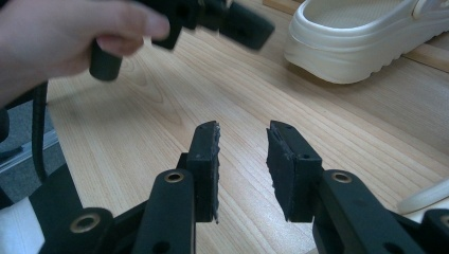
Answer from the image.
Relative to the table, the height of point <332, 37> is 0.052 m.
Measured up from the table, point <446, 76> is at 0.000 m.
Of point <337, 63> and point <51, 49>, point <337, 63> is lower.
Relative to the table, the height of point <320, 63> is 0.027 m.
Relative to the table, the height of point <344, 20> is 0.031 m.
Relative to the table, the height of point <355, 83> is 0.000 m.
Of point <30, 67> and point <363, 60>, point <30, 67> is higher.
